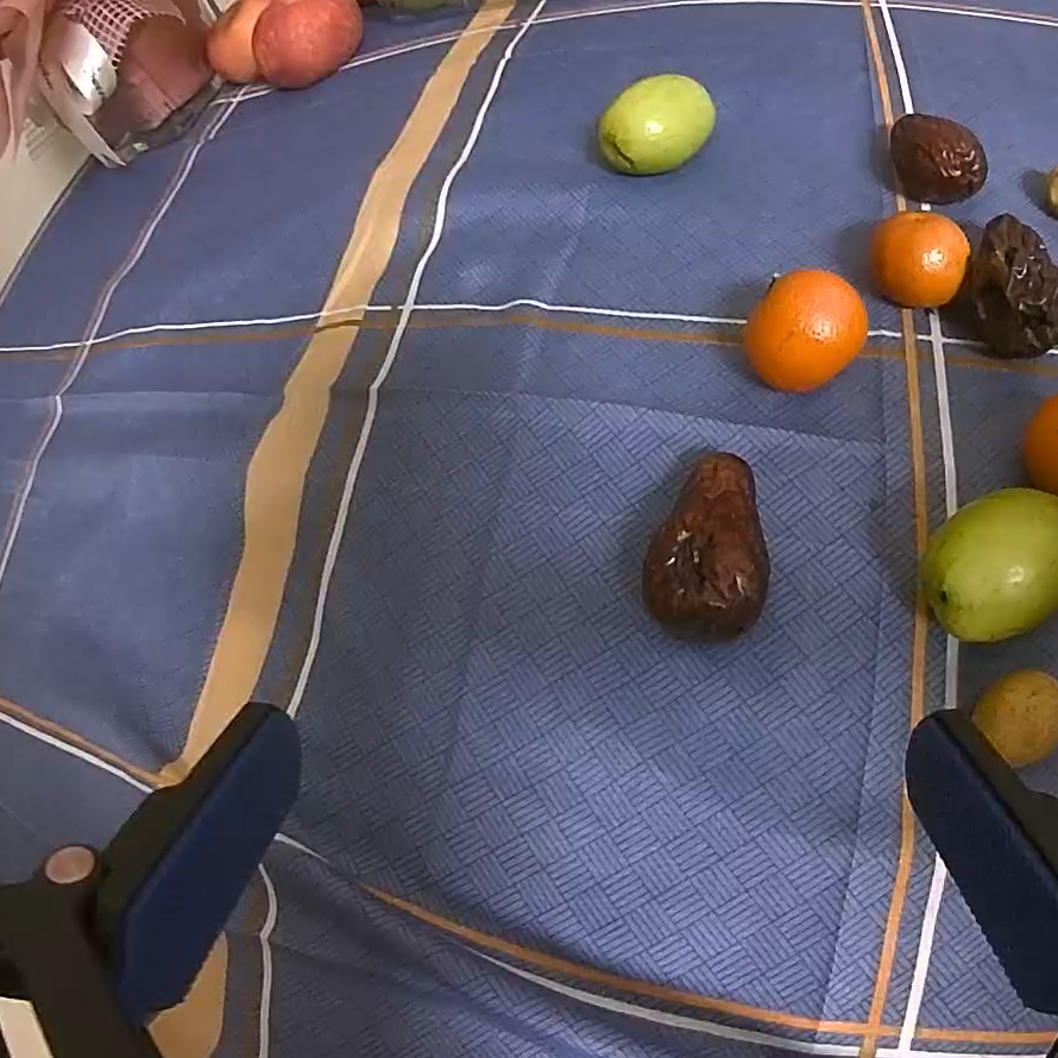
Prompt: I'd like to know the width of the brown wrinkled pear-shaped fruit located at x=706, y=561. [cm] Just the number.
Response: 3.1

Prompt: Let me know the depth of the brown wrinkled pear-shaped fruit located at x=706, y=561. [cm] Just the number.
Response: 18.3

Prompt: How distant is the green apple located at x=660, y=121 from the brown wrinkled pear-shaped fruit located at x=706, y=561? [cm] Just the number.
Response: 17.8

Prompt: I want to know how far the green apple located at x=660, y=121 is from the camera. [cm] Just the number.
Response: 25.7

